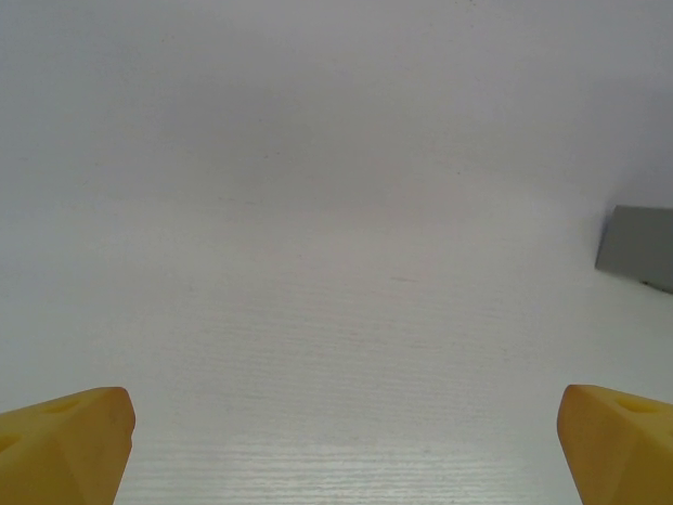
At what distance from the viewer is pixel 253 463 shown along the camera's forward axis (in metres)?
0.218

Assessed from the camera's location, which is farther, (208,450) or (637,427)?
(208,450)

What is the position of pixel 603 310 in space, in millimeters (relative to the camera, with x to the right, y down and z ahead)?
(167, 36, 266)

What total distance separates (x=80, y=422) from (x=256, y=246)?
15.5 centimetres

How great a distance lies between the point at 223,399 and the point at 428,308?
0.122 metres

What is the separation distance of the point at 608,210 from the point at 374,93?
0.168 meters

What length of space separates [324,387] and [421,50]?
0.204m

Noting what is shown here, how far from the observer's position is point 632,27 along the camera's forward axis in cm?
28.7

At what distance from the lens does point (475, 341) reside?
248 mm

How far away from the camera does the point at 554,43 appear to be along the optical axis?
10.77 inches

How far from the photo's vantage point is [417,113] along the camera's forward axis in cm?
25.1

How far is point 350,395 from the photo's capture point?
0.231 metres

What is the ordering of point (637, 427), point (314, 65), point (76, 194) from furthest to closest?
point (314, 65) > point (76, 194) > point (637, 427)

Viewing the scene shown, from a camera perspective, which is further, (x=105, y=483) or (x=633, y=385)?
(x=633, y=385)

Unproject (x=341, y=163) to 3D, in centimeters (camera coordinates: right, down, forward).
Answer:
(0.3, -5.0, 24.0)

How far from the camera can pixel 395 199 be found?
0.803ft

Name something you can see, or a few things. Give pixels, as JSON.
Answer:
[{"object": "box", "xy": [642, 247]}]

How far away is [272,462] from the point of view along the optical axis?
0.220 meters
